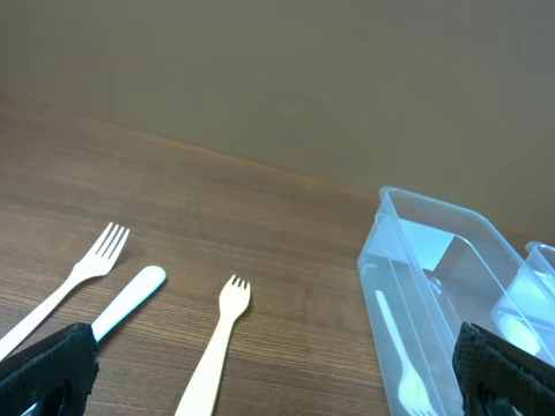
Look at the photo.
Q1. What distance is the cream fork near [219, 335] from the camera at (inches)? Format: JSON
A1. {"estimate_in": 11.9}

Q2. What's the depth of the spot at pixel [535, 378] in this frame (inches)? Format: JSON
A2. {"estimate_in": 2.6}

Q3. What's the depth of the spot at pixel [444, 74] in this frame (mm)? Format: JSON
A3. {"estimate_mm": 552}

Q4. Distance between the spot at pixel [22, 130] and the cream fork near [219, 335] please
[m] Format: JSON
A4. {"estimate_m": 0.404}

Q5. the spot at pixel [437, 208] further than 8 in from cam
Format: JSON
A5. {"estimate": true}

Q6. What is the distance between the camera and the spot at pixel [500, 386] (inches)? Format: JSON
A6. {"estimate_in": 3.0}

